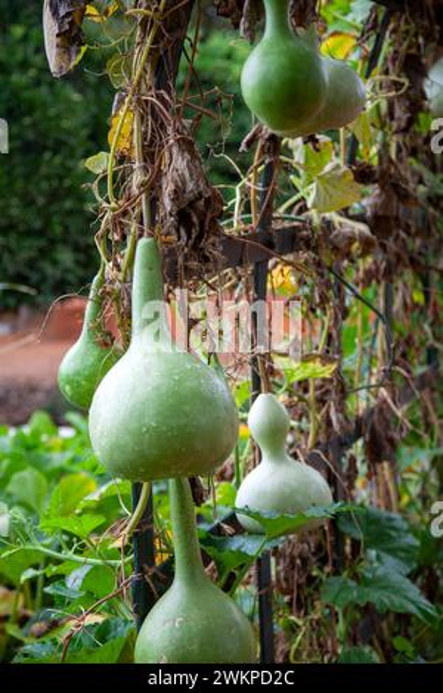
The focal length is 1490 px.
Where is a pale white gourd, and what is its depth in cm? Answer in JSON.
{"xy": [278, 469], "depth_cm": 243.3}
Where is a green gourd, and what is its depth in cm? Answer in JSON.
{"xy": [161, 395], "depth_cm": 185.8}
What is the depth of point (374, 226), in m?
3.17
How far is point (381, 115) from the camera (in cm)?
336.6
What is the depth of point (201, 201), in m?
2.02
